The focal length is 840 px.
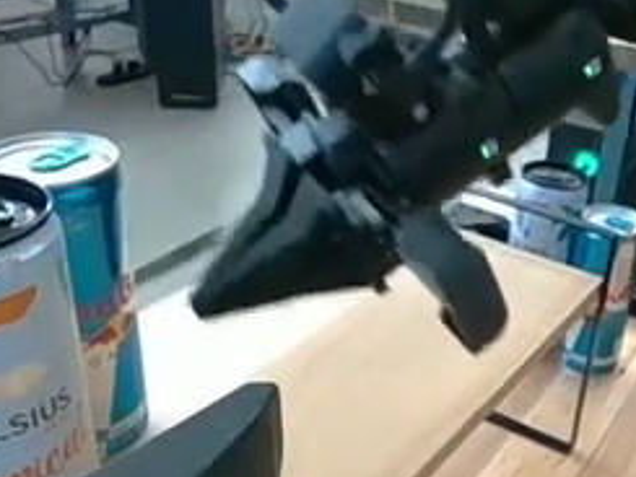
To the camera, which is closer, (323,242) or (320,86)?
(320,86)

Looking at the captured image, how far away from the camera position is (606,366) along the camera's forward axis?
682 millimetres

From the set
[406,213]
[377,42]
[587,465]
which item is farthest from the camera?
[587,465]

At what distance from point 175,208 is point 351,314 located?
7.952 feet

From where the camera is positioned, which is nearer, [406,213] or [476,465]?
[406,213]

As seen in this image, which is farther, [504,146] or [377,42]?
[504,146]

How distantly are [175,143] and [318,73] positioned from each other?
3.096m

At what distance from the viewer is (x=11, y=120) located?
3514 millimetres

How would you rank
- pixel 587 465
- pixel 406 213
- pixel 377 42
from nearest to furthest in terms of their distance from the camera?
pixel 377 42 → pixel 406 213 → pixel 587 465

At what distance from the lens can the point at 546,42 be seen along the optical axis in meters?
0.350

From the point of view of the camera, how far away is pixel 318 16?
324 millimetres

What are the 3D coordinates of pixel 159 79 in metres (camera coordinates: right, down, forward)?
(-0.658, -0.680, 3.780)

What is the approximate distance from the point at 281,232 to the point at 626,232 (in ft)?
1.189

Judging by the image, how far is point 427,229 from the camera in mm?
305

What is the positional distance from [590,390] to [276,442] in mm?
613

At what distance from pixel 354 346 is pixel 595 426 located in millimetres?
264

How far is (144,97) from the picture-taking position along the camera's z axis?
382.6 cm

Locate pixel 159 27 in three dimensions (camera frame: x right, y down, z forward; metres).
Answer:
(-0.645, -0.885, 3.714)

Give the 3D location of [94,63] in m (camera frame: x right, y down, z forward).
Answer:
(-1.020, -0.815, 4.172)

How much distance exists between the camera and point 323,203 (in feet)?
1.141

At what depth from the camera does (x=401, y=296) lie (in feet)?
1.675

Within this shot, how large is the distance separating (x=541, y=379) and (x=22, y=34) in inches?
139.20

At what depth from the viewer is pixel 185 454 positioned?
3.31 inches
